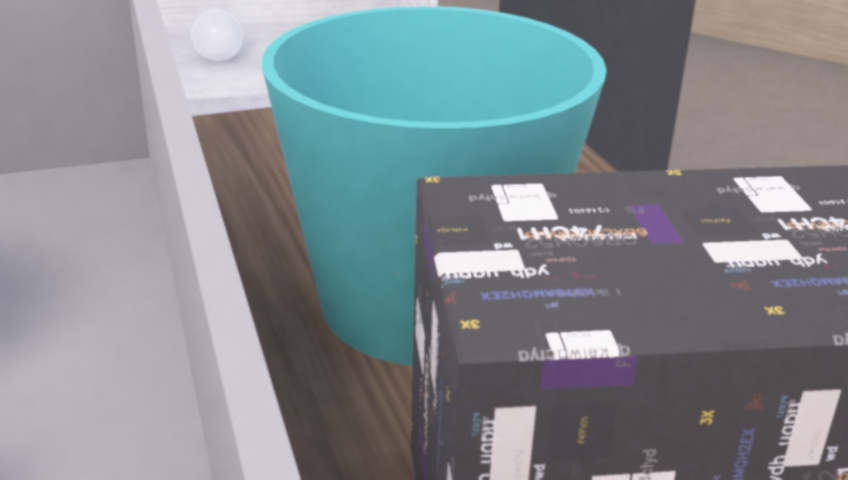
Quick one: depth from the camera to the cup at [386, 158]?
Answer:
Approximately 22.6 cm.
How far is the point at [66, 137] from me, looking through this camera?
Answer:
About 35.5 cm.
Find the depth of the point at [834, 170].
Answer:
Approximately 20.9 cm.
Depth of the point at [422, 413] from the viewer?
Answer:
That's 20.8 cm.
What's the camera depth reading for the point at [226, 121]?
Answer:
I'd estimate 40.6 cm.
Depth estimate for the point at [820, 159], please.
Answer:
It's about 246.6 cm away.
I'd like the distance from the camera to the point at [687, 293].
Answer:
16.7 cm, roughly.
